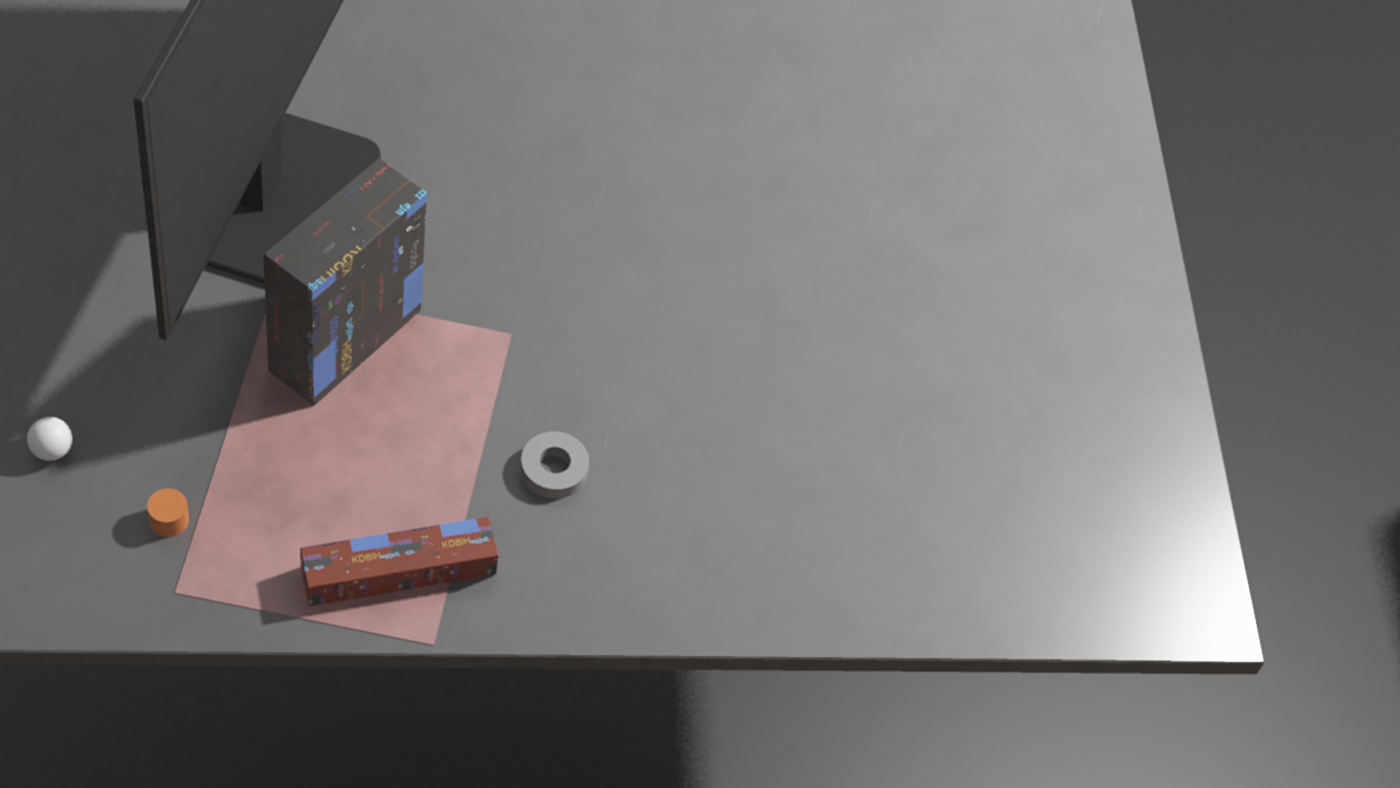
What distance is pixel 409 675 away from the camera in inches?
132.12

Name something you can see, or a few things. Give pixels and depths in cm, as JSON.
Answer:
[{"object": "ball", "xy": [49, 438], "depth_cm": 237.5}, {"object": "cylinder", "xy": [168, 512], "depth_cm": 235.8}]

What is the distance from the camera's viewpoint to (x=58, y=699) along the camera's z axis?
3.271 metres

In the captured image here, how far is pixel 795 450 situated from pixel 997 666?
1.010 ft

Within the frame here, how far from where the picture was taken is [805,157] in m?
2.742

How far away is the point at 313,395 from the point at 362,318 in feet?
0.312

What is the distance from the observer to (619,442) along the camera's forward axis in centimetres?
250.2

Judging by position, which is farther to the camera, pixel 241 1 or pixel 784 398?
pixel 784 398

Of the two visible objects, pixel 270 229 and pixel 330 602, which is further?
pixel 270 229

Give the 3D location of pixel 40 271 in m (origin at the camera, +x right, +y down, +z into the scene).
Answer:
(-0.689, -0.128, 2.528)

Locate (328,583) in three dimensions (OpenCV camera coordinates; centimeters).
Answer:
(-35.7, 18.2, 232.5)

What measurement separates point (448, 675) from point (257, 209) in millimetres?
978

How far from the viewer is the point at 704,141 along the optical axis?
2736mm

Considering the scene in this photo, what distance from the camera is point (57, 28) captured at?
270.9 centimetres

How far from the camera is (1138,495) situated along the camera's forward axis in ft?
8.355

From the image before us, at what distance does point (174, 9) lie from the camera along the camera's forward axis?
108.07 inches

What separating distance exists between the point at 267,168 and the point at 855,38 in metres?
0.728
